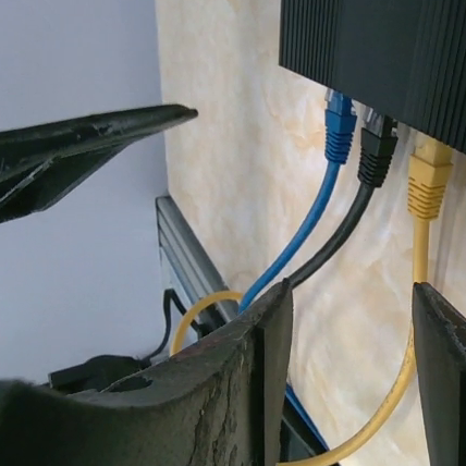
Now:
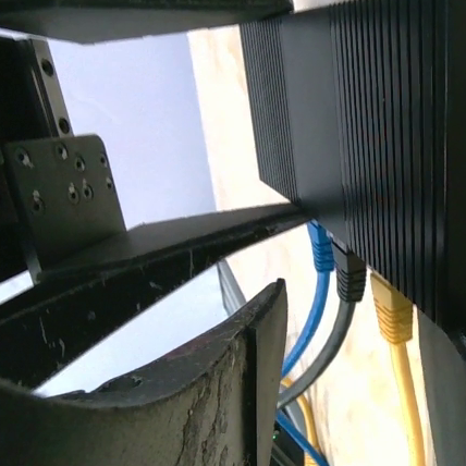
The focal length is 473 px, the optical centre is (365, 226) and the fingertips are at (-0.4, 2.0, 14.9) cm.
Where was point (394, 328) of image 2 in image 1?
[428, 204]
